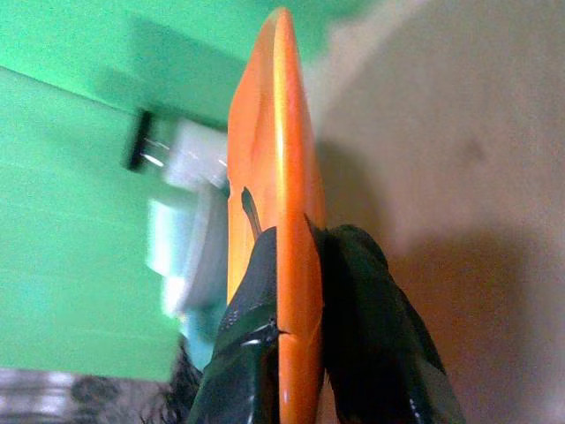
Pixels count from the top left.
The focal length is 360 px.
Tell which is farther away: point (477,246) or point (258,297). point (477,246)
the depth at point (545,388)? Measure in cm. 10.6 cm
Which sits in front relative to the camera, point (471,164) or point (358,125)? point (471,164)
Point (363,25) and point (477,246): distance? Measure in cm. 20.6 cm
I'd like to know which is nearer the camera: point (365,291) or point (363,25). point (365,291)
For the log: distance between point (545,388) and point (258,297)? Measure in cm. 10.0 cm
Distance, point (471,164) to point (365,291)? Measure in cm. 11.2 cm
